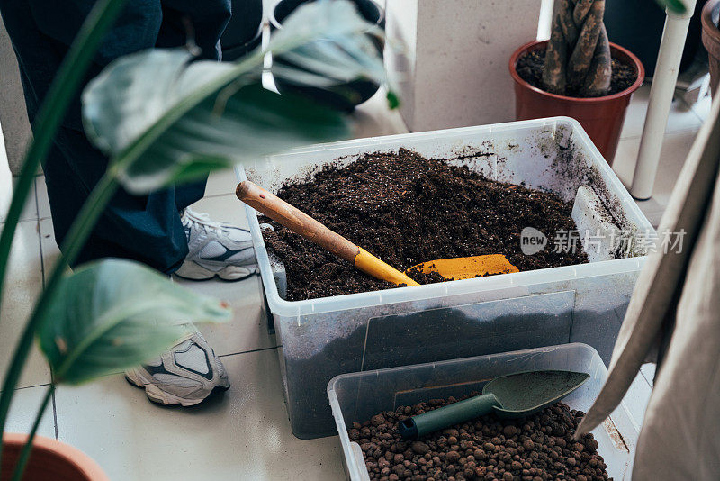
which is deeper the point at column 251, row 311 or the green plastic trowel at column 499, row 400
(A) the green plastic trowel at column 499, row 400 (B) the point at column 251, row 311

B

How far is the yellow metal scoop at column 359, row 253 from the white sneaker at column 182, row 374? [feet] A rough figure will do.

1 ft

Check which of the clear plastic storage bin at column 454, row 301 and the point at column 418, row 20 is farther from the camera.
(A) the point at column 418, row 20 (B) the clear plastic storage bin at column 454, row 301

A

